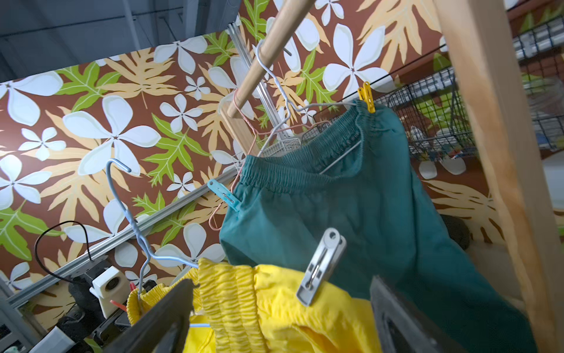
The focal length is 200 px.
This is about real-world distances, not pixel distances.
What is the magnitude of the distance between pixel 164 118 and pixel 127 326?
2.126 ft

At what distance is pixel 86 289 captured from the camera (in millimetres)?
357

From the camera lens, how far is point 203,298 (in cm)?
16.4

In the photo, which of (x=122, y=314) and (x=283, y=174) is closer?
(x=283, y=174)

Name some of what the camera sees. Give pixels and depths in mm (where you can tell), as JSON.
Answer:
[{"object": "yellow clothespin", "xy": [366, 96], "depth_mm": 372}, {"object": "light blue clothespin", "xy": [224, 195], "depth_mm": 266}, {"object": "white hanger", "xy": [275, 79]}]

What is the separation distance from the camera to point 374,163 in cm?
37.8

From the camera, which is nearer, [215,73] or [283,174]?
[283,174]

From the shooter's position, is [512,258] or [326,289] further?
[512,258]

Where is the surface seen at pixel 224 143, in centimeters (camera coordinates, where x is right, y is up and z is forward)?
(-24.4, 13.4, 86.4)

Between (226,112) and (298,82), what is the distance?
326mm

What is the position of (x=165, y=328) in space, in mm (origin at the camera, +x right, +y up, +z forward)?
(-43, -53, 74)

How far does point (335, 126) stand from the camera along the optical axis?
364mm

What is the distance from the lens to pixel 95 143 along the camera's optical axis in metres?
0.656

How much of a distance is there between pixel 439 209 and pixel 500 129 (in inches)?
20.94

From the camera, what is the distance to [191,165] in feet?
2.606

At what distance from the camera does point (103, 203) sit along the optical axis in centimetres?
65.9

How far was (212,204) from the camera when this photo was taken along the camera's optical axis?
0.828m

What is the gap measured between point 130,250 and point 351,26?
942 mm
